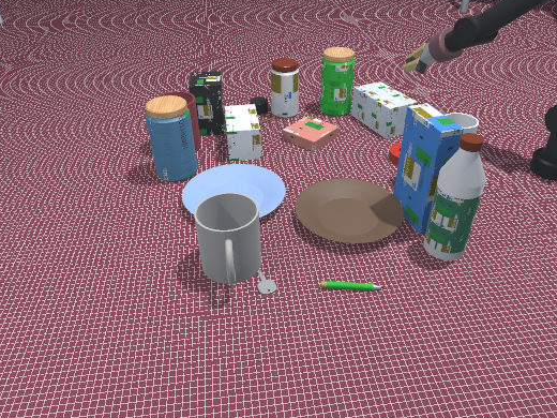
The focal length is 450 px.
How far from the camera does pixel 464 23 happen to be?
0.89m

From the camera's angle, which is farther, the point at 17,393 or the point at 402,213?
the point at 402,213

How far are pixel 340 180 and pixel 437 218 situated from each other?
22.1 centimetres

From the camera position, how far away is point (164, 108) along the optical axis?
2.618 feet

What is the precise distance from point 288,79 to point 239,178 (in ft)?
0.99

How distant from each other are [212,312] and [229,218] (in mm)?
150

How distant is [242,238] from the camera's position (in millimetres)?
620

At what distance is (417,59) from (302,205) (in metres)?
0.54

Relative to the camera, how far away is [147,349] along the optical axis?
57.7cm

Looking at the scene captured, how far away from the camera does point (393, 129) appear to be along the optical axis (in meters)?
1.00

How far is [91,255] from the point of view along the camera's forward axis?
71.7 cm

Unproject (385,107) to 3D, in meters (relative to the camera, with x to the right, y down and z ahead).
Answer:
(0.233, -0.221, 0.974)

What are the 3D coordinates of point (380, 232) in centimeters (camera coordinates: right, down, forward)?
(16.6, 3.7, 73.0)

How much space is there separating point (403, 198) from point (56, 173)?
67.9 cm

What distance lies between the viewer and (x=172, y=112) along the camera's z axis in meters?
0.79

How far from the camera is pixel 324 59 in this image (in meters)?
1.04

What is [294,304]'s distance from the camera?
0.63 meters

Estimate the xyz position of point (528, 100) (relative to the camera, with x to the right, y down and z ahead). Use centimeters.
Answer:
(65.4, -28.4, 116.1)

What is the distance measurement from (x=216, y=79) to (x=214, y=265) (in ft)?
1.63
